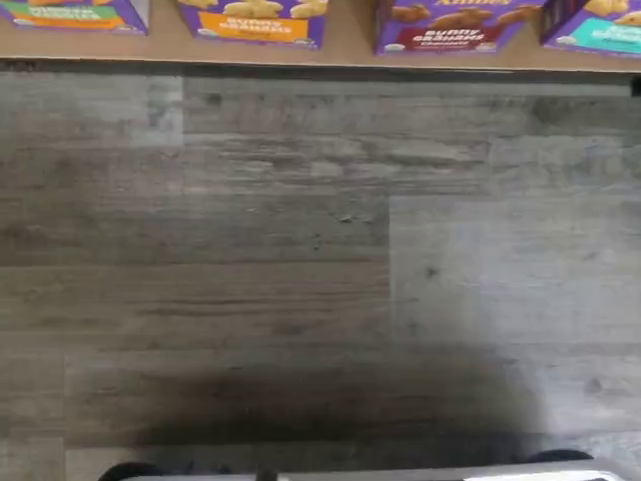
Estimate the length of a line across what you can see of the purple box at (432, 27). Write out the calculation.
True span: about 14.0 cm
Opposite edges: (379, 27), (521, 27)
Apparent span = 521 - 379 = 142 px
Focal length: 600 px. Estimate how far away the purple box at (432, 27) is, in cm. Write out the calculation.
Distance from the camera = focal length * true span / apparent span = 600 * 14.0 / 142 = 59.2 cm
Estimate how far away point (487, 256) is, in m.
0.747
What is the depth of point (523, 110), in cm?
75.4
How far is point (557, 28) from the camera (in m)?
0.642
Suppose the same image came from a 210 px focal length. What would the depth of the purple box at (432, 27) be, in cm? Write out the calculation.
Distance from the camera = focal length * true span / apparent span = 210 * 14.0 / 142 = 20.7 cm
